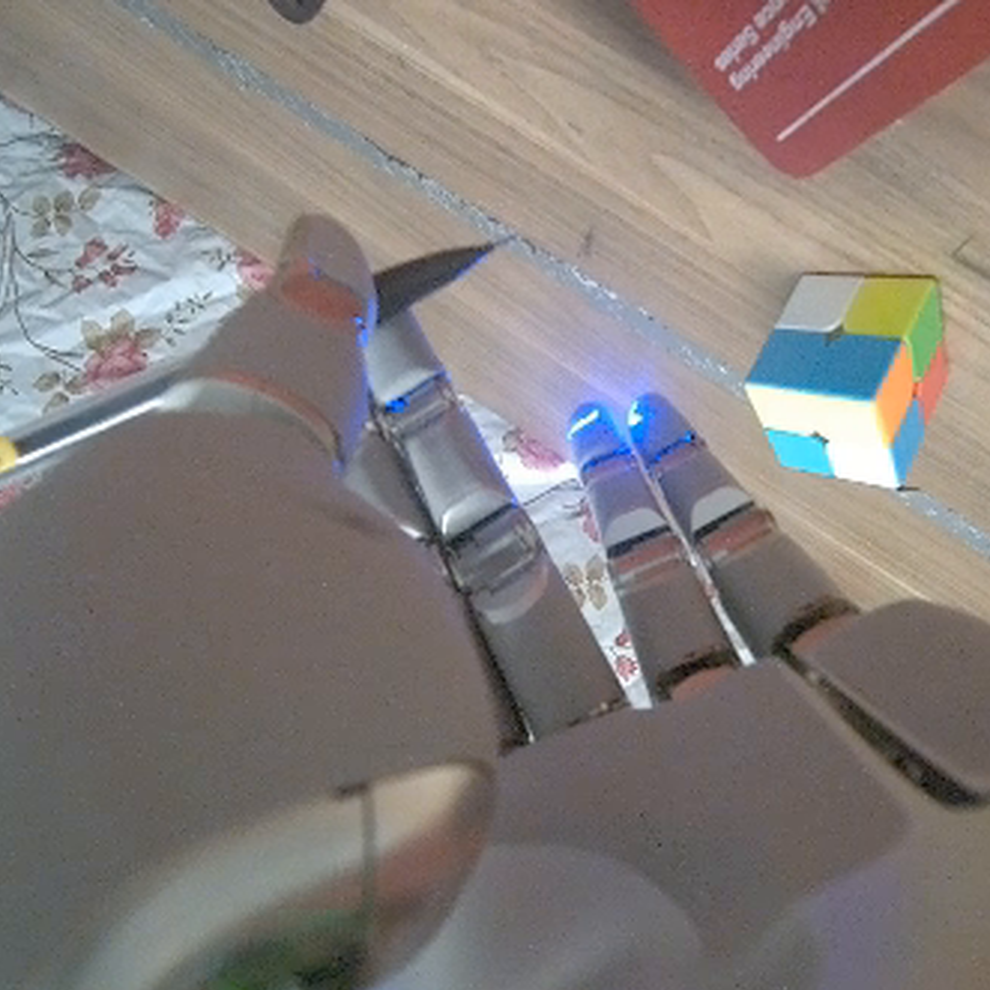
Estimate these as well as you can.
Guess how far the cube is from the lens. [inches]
approx. 8.8 inches

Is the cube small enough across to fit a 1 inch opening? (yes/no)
no

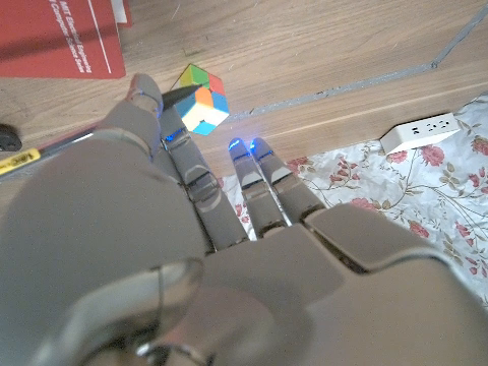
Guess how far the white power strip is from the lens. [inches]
approx. 20.9 inches

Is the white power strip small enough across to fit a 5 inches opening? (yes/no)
yes

